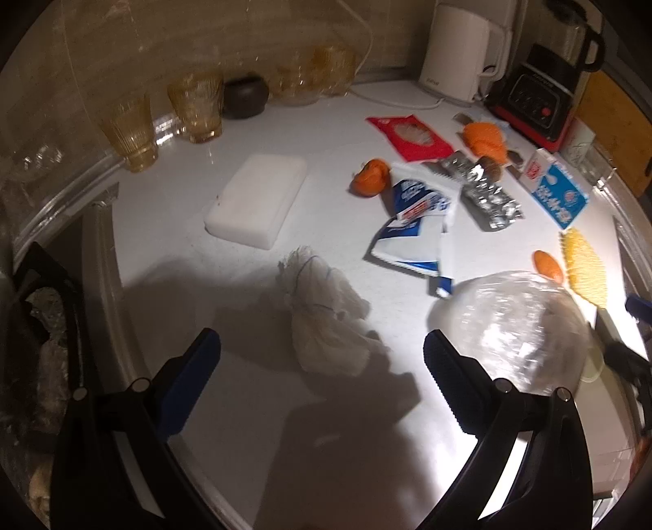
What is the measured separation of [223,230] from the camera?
0.618 ft

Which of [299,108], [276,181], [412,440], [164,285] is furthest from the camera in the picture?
[299,108]

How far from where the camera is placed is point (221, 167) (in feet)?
0.823

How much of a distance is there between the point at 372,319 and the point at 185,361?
12.1 cm

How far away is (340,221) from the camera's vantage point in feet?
0.688

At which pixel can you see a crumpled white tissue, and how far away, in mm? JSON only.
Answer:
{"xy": [326, 322], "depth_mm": 131}

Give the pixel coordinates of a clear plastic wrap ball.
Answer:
(518, 326)

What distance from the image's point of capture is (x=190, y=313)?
0.531 feet

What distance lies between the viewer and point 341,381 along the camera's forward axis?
14.2 centimetres

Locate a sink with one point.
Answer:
[41,326]

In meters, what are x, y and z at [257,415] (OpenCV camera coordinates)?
(-0.038, 0.089, 0.129)

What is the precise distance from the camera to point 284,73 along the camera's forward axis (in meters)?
0.301

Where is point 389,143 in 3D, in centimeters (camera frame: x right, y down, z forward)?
(8.8, -15.9, 28.9)

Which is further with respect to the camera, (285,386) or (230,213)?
(230,213)

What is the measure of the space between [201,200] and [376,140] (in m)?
0.223

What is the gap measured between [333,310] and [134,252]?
0.633 ft

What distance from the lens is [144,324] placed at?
15.4 centimetres

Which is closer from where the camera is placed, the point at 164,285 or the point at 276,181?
the point at 164,285

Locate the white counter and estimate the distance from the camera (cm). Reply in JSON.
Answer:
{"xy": [326, 122], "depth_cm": 31.2}

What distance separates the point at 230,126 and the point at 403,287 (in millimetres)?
318

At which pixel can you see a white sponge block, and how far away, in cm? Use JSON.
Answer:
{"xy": [257, 200], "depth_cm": 19.7}

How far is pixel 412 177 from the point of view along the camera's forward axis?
20.4 cm
